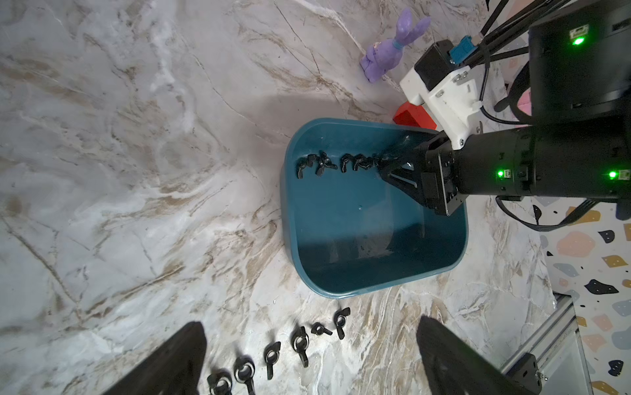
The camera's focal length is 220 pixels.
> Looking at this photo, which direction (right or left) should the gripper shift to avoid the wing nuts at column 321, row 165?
Left.
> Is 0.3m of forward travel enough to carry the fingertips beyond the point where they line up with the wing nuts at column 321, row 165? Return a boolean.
True
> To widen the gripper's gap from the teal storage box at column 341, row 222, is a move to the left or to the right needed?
Left.
